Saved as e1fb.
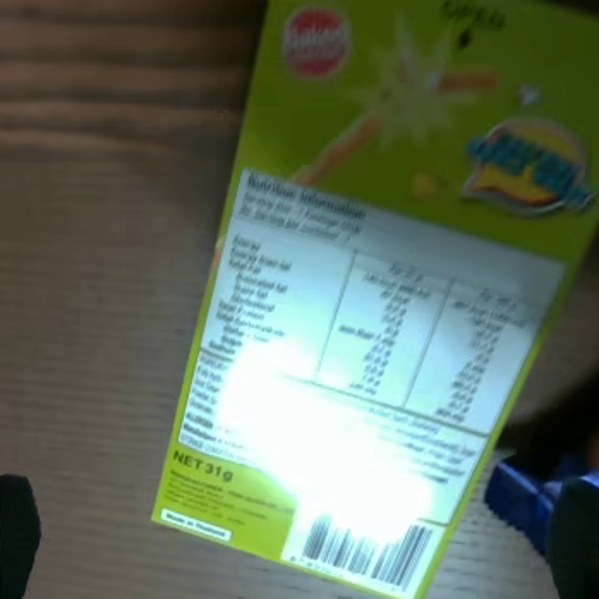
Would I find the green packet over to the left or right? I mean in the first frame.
right

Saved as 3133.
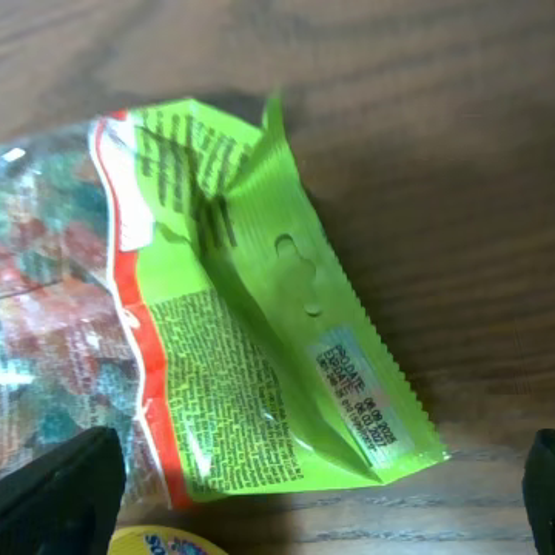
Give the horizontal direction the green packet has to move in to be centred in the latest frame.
right

